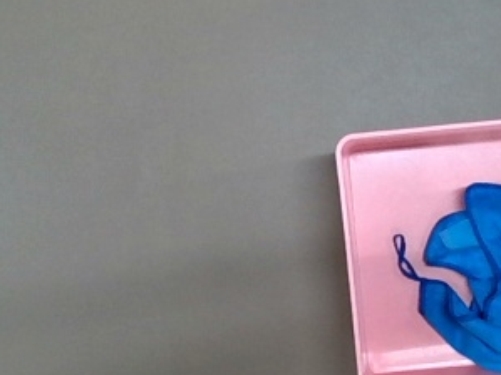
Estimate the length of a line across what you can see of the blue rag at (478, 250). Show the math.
True size ≈ 17.0 cm
Edge pixels: (475, 363), (481, 182)
Size in pixels = √((481 - 475)² + (363 - 182)²) = 181 px
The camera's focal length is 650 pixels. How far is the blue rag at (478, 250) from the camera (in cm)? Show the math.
Distance from the camera = focal length × true size / size in pixels = 650 × 17.0 / 181 = 61.0 cm
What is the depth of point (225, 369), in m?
0.65
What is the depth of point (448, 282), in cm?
62.4
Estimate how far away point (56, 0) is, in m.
0.59
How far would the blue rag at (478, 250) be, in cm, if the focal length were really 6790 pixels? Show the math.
Distance from the camera = focal length × true size / size in pixels = 6790 × 17.0 / 181 = 637.7 cm
